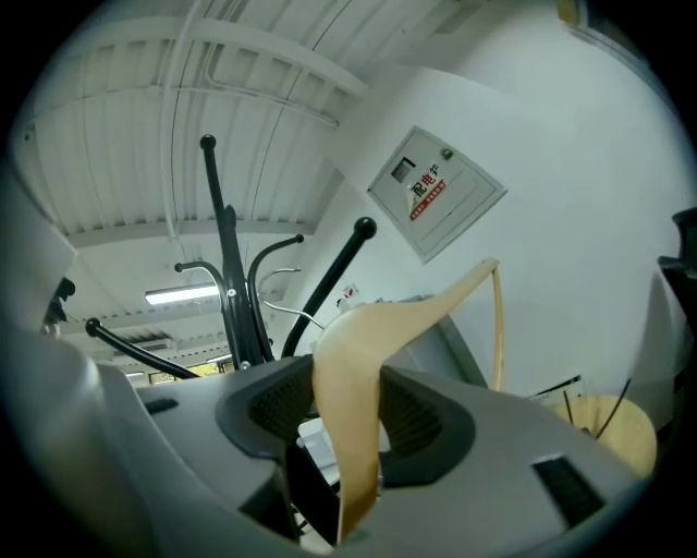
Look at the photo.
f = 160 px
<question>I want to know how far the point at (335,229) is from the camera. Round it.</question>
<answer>Around 160 centimeters.</answer>
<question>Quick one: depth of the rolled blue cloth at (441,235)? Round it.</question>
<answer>I can't spot any rolled blue cloth.</answer>
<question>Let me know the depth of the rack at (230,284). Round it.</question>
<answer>Around 20 centimeters.</answer>
